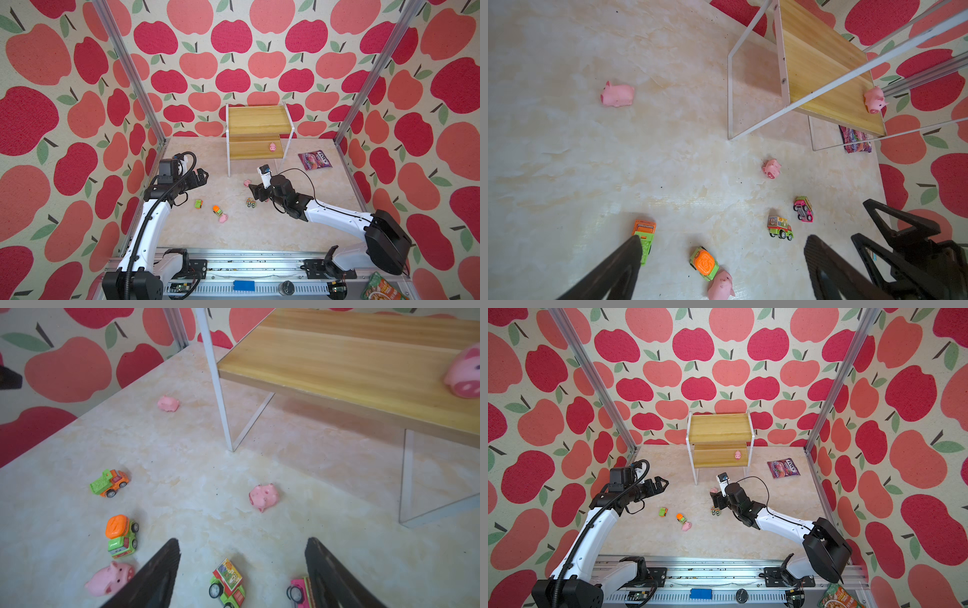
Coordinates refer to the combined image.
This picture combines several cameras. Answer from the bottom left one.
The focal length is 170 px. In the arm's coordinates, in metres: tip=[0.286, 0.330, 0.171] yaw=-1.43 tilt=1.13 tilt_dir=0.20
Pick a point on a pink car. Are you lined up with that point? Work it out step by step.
Pink car: at (298, 593)
Spot straight below the gripper: (254, 570)
Gap right in the image ≈ 0.048 m
Gap up in the image ≈ -0.021 m
Image right, in the arm's axes = (cos(yaw), sin(yaw)) = (cos(-1.43), sin(-1.43)) = (0.140, -0.990)
Image up, in the arm's axes = (-sin(yaw), cos(yaw)) = (0.990, 0.140)
Move = gap right × image right + gap up × image up = 0.048 × (0.140, -0.990) + (-0.021) × (0.990, 0.140) = (-0.014, -0.050) m
New position = tip + move = (0.286, 0.330) + (-0.014, -0.050) = (0.272, 0.280) m
Distance to move = √((-0.014)² + (-0.050)²) = 0.052 m
Lined up (within 0.02 m)? 0.052 ≥ 0.02, so no
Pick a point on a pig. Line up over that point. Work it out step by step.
Pig: at (264, 499)
Spot straight below the gripper: (254, 570)
Gap right in the image ≈ 0.019 m
Gap up in the image ≈ 0.078 m
Image right, in the arm's axes = (cos(yaw), sin(yaw)) = (cos(-1.43), sin(-1.43)) = (0.140, -0.990)
Image up, in the arm's axes = (-sin(yaw), cos(yaw)) = (0.990, 0.140)
Move = gap right × image right + gap up × image up = 0.019 × (0.140, -0.990) + 0.078 × (0.990, 0.140) = (0.080, -0.008) m
New position = tip + move = (0.286, 0.330) + (0.080, -0.008) = (0.366, 0.322) m
Distance to move = √(0.080² + (-0.008)²) = 0.080 m
Lined up before the move (within 0.02 m)? 0.080 ≥ 0.02, so no
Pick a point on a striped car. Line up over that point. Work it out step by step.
Striped car: at (228, 583)
Spot straight below the gripper: (254, 570)
Gap right in the image ≈ -0.030 m
Gap up in the image ≈ -0.013 m
Image right, in the arm's axes = (cos(yaw), sin(yaw)) = (cos(-1.43), sin(-1.43)) = (0.140, -0.990)
Image up, in the arm's axes = (-sin(yaw), cos(yaw)) = (0.990, 0.140)
Move = gap right × image right + gap up × image up = -0.030 × (0.140, -0.990) + (-0.013) × (0.990, 0.140) = (-0.017, 0.028) m
New position = tip + move = (0.286, 0.330) + (-0.017, 0.028) = (0.269, 0.358) m
Distance to move = √((-0.017)² + 0.028²) = 0.033 m
Lined up before the move (within 0.02 m)? 0.033 ≥ 0.02, so no
